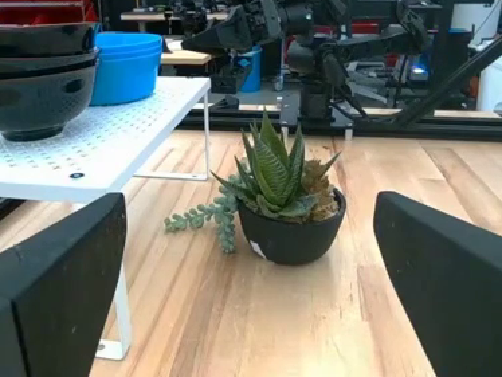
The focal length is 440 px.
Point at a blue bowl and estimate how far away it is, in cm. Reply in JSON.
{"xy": [126, 75], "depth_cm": 44.4}
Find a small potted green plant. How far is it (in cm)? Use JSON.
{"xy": [282, 196], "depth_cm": 37.3}
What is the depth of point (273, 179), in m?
0.371
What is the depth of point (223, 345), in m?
0.325
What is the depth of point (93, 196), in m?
0.264
